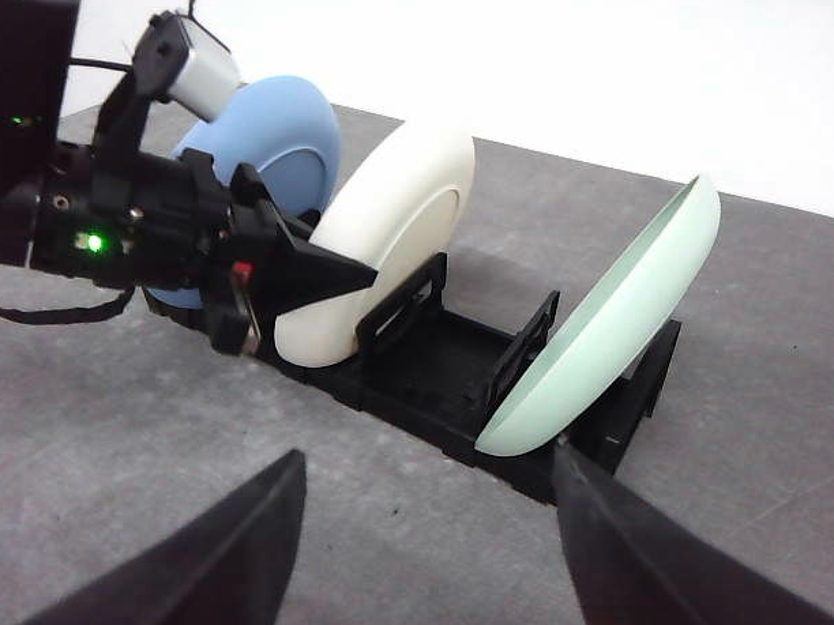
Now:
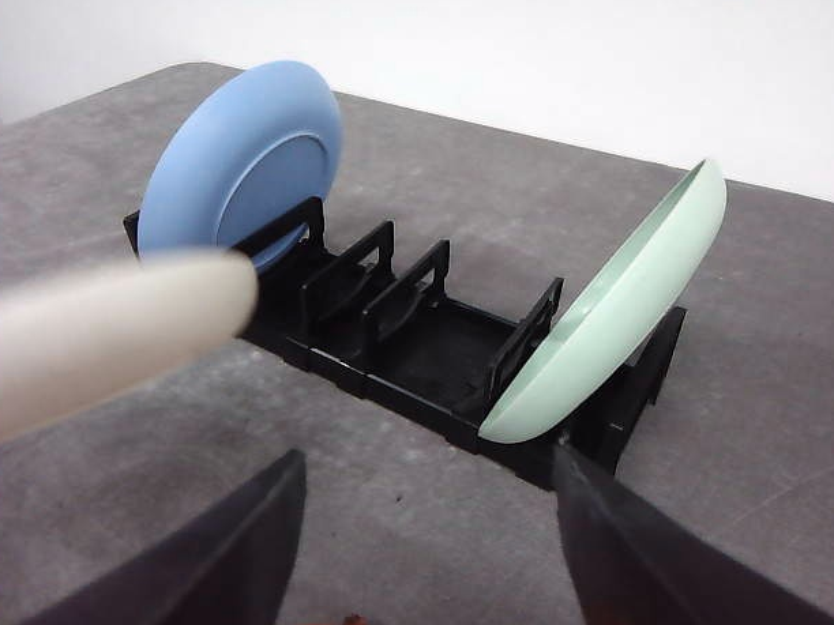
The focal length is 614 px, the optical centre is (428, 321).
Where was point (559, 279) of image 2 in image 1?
[555, 292]
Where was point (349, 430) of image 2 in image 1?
[346, 443]
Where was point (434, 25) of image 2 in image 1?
[431, 39]
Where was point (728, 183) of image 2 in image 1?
[723, 196]
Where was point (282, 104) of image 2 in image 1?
[281, 118]
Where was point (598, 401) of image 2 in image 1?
[595, 413]
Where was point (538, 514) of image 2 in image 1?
[535, 527]
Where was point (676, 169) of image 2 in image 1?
[672, 182]
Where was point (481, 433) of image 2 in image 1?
[478, 446]
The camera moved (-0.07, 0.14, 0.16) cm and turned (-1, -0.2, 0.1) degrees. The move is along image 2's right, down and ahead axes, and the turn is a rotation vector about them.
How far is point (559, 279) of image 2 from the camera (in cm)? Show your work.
Same point in image 1: (555, 292)
Lens distortion: small
Corrected for the turn = (555, 292) rotated by (1, 0.2, -0.1) degrees = (557, 281)
Parallax in x = 557 - 559 = -2 px, too small to triangulate
Estimated depth ≈ 42.2 cm
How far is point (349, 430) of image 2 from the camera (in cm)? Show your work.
Same point in image 1: (346, 443)
Lens distortion: small
Corrected for the turn = (346, 443) rotated by (1, 0.2, -0.1) degrees = (349, 432)
Parallax in y = 432 - 430 = 2 px, too small to triangulate
Estimated depth ≈ 41.5 cm
